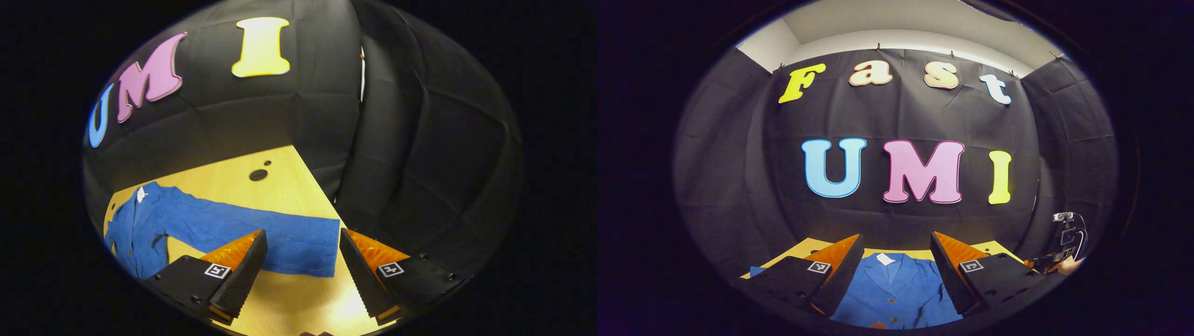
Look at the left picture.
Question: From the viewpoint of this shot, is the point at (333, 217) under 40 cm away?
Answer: yes

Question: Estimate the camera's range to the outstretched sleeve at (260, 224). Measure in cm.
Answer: Close to 26.9 cm.

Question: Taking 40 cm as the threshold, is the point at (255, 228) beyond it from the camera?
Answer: no

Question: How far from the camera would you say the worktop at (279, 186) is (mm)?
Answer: Roughly 374 mm from the viewpoint.

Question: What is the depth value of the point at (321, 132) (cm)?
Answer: 57.2 cm, roughly.

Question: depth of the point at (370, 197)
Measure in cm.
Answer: 67.9 cm from the camera.

